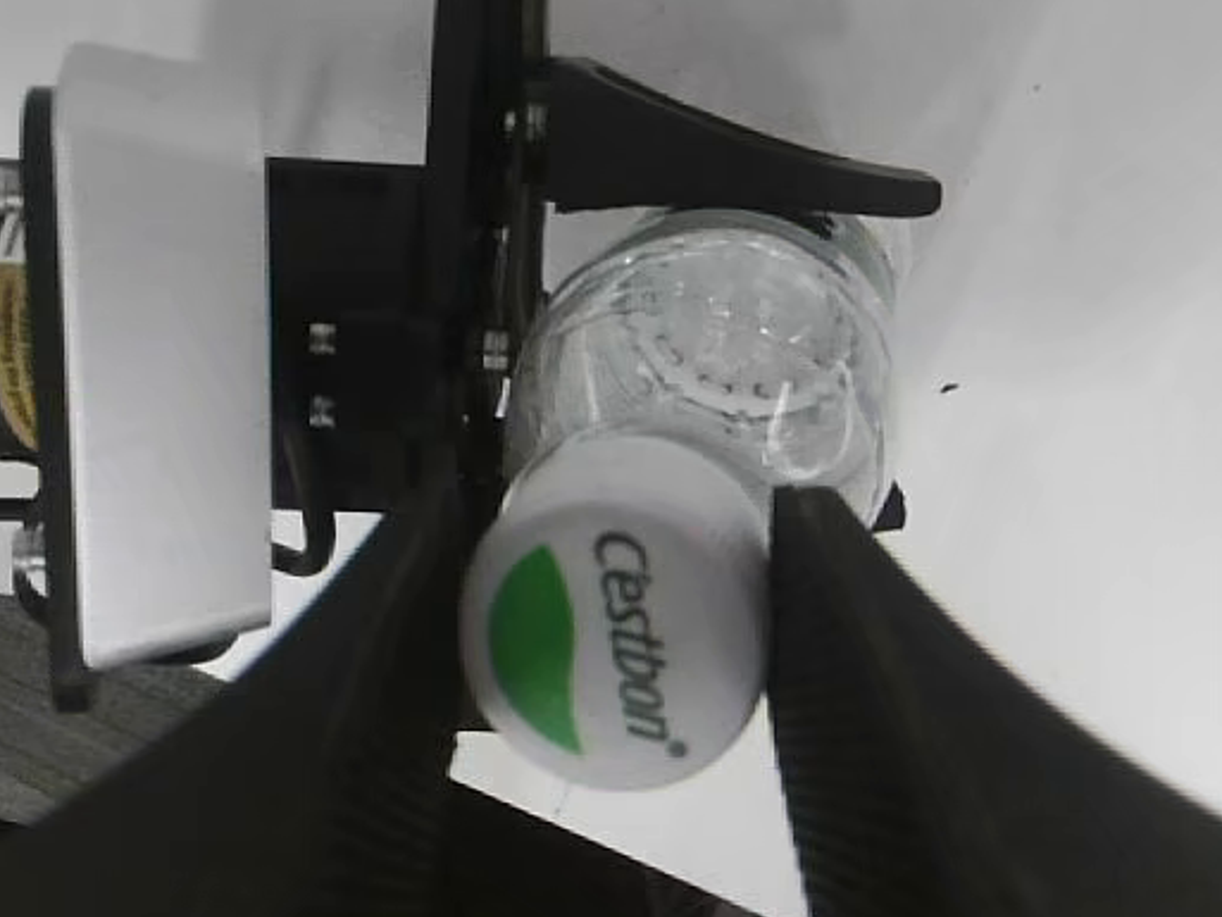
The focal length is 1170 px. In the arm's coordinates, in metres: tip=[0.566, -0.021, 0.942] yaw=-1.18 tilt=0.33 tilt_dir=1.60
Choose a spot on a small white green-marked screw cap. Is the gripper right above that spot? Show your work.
Small white green-marked screw cap: pixel (611, 629)
Going straight down, the gripper lands at: (621, 575)
Offset right in the image ≈ 0.003 m
Offset up in the image ≈ 0.003 m
Image right, in the arm's axes = (cos(yaw), sin(yaw)) = (cos(-1.18), sin(-1.18)) = (0.381, -0.925)
Image up, in the arm's axes = (-sin(yaw), cos(yaw)) = (0.925, 0.381)
Move = offset right × image right + offset up × image up = 0.003 × (0.381, -0.925) + 0.003 × (0.925, 0.381) = (0.004, -0.002) m
New position = tip + move = (0.566, -0.021) + (0.004, -0.002) = (0.570, -0.023) m
Length of the move = √(0.004² + (-0.002)²) = 0.004 m
Lined up (within 0.02 m)? 0.004 < 0.02, so yes
